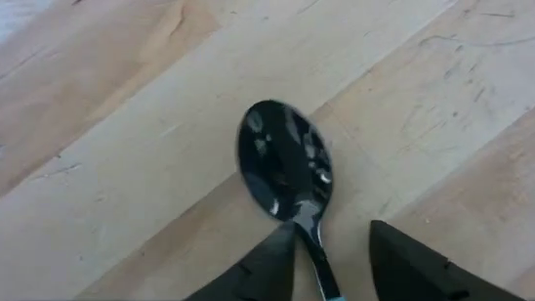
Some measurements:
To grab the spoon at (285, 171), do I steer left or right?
left

